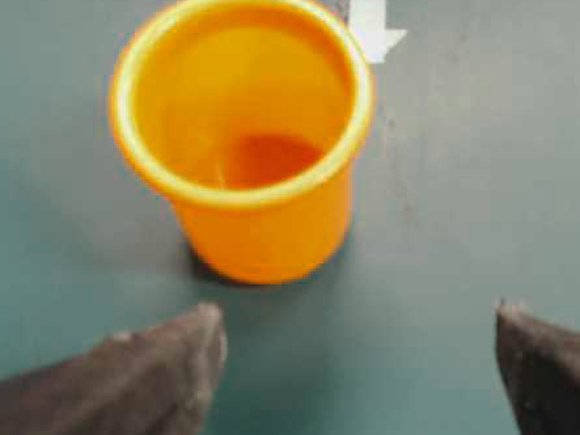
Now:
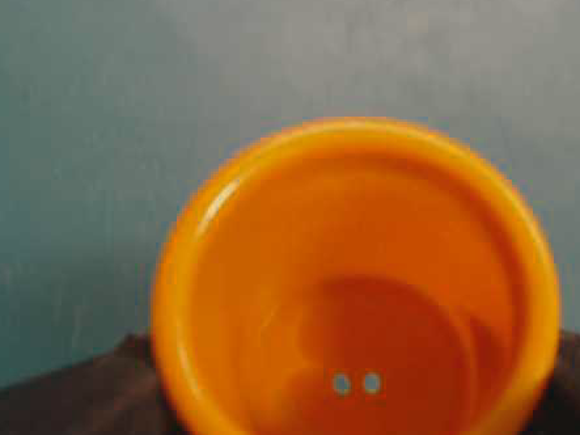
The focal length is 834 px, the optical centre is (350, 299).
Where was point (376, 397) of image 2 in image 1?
out of view
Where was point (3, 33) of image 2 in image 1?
out of view
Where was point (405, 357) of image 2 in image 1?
out of view
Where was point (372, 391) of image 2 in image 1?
out of view
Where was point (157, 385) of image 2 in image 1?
on the gripper
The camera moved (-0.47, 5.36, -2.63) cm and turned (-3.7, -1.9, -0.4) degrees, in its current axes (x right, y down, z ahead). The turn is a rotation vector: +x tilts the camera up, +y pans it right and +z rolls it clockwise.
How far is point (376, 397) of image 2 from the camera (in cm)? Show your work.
Same point in image 1: out of view, so can't triangulate
Depth ≈ 15.5 cm
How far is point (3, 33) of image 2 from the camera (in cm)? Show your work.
Same point in image 1: out of view, so can't triangulate
Depth ≈ 23.0 cm
